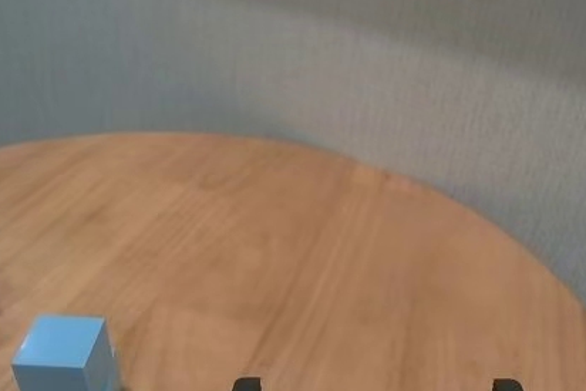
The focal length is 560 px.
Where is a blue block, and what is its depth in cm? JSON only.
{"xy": [63, 363], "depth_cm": 23.4}
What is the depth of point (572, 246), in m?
0.471
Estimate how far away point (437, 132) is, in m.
0.483
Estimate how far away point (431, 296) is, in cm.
38.2
